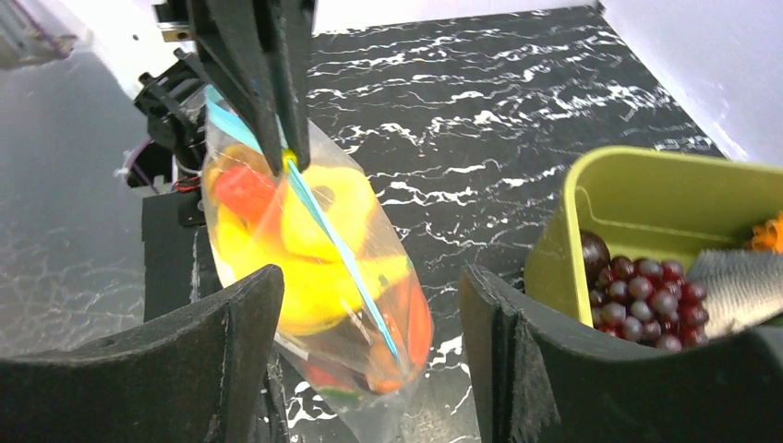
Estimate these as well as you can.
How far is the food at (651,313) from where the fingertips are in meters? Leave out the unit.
0.333
